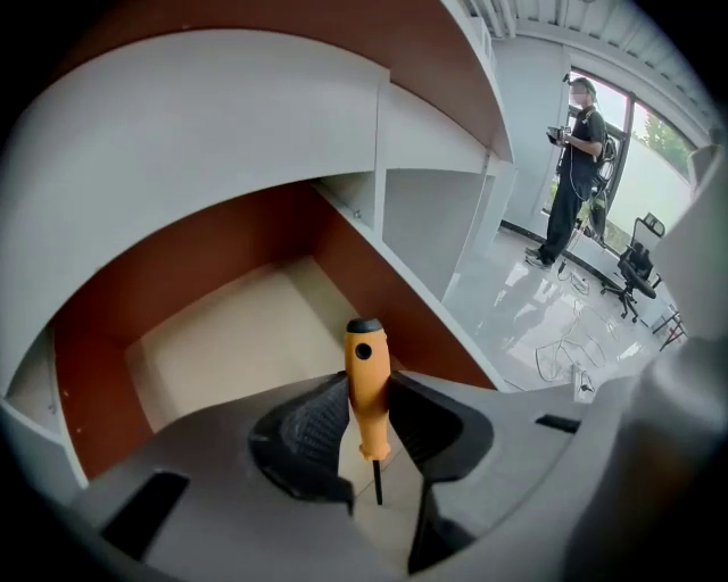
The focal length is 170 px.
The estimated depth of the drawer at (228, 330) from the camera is 16.1 centimeters.
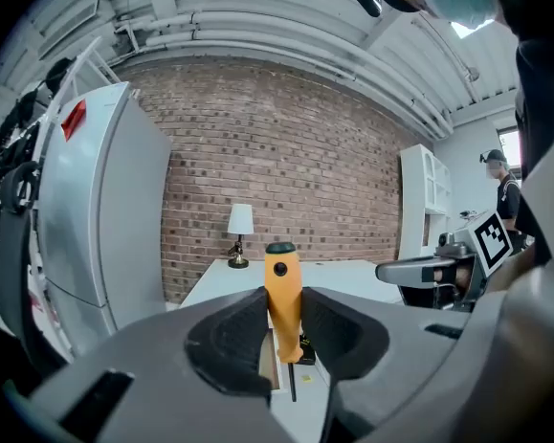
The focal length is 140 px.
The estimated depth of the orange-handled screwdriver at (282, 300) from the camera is 10.1 centimeters.
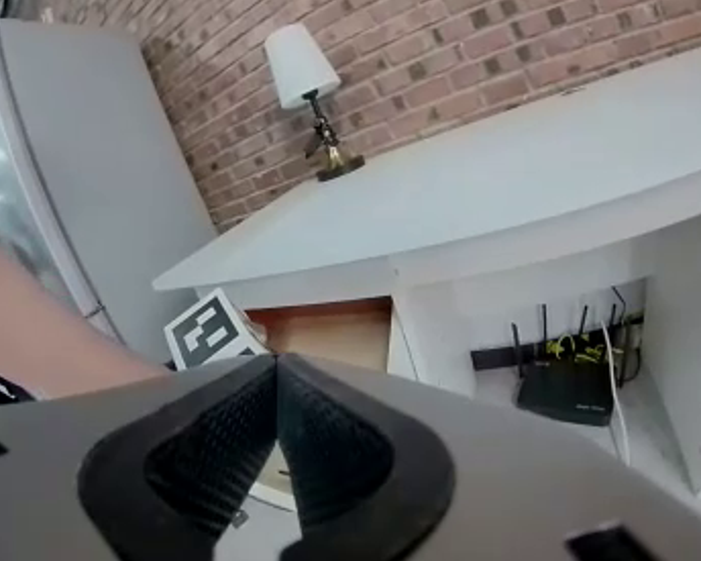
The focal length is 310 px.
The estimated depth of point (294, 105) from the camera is 66.8 centimeters.
